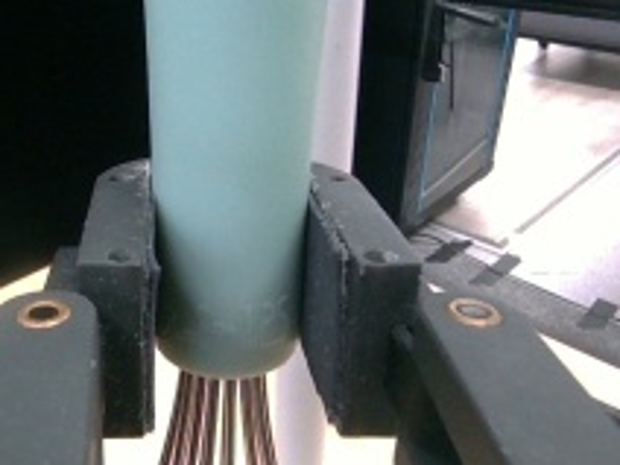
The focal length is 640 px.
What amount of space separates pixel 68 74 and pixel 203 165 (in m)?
1.279

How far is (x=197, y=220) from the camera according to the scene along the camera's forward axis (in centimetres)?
8.5

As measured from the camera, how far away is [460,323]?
7.5 cm

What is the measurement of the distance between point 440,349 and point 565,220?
217.6cm

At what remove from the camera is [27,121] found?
1189mm

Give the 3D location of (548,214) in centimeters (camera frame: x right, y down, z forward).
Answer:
(72.0, -6.0, 214.8)

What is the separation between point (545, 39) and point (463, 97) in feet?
4.615

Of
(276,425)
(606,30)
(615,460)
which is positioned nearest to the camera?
(615,460)

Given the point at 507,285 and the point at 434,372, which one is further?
the point at 507,285

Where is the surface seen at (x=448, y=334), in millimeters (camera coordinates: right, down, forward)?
(14, 11, 73)

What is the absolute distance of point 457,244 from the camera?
1.981 m

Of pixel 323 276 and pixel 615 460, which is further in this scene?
pixel 323 276

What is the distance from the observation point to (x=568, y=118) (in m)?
2.855

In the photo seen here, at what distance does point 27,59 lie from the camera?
1145mm

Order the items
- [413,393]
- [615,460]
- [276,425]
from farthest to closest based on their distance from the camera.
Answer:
[276,425]
[413,393]
[615,460]

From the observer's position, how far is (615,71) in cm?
343.7

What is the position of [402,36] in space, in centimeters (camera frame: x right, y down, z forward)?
(20.9, -46.2, 153.7)

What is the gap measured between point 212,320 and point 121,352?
0.017 metres

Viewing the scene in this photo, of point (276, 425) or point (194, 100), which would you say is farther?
point (276, 425)

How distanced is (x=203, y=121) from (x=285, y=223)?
19 mm

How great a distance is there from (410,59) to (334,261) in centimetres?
155.0

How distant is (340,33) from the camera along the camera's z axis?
0.489 ft

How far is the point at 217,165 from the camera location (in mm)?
81
